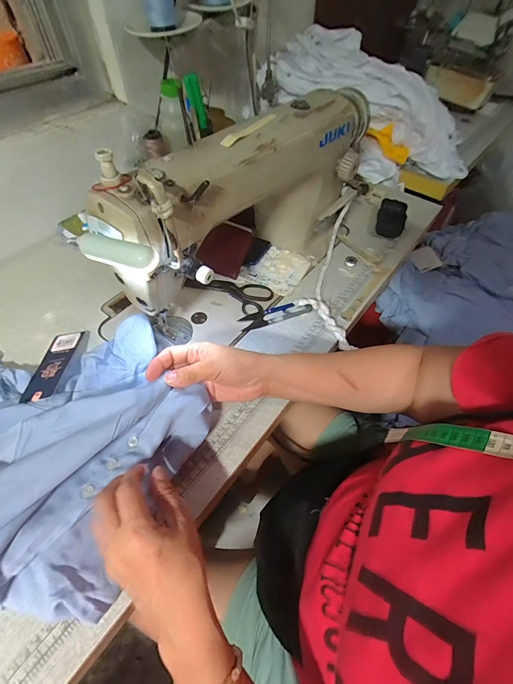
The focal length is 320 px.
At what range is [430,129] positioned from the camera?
759 mm

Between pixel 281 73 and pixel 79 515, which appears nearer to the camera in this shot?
pixel 79 515

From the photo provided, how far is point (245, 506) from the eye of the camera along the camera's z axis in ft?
3.318

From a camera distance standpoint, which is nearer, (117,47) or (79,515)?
(79,515)

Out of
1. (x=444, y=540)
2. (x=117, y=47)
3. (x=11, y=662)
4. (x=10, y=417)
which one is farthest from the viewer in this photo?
(x=117, y=47)

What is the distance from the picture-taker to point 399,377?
37.8cm

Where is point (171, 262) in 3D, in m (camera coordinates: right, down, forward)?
(-0.093, -0.087, 0.354)

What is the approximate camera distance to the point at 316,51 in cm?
74.5

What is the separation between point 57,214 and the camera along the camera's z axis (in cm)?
57.8

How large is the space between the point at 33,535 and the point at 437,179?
98.0 centimetres

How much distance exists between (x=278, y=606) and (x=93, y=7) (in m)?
0.903

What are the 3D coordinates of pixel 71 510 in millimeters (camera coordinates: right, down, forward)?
(-169, 154, 294)

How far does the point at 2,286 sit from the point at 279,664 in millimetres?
661

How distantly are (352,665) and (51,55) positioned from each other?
2.903 ft

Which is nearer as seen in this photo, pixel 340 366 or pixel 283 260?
pixel 340 366

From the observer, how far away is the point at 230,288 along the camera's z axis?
535mm

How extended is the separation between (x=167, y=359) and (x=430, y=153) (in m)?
0.795

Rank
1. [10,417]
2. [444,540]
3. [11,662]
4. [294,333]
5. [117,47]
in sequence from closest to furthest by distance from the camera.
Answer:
[444,540] → [11,662] → [10,417] → [294,333] → [117,47]

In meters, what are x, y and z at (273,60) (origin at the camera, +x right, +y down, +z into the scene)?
(0.037, -0.601, 0.688)

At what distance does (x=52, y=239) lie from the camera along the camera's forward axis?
0.600 m

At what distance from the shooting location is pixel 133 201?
0.977 feet

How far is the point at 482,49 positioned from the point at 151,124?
4.450 feet

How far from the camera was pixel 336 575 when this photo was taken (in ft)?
0.991
